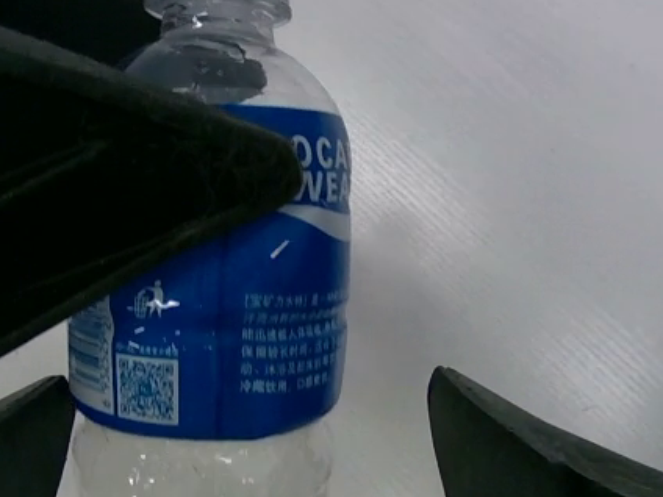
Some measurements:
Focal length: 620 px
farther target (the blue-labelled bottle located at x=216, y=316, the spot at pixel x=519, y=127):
spot at pixel x=519, y=127
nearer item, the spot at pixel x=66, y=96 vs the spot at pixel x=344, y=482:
spot at pixel x=66, y=96
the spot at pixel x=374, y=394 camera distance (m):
0.326
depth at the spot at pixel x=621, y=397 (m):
0.305
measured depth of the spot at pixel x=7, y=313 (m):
0.109
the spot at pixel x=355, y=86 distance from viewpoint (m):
0.345
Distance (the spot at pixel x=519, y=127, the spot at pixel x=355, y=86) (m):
0.088
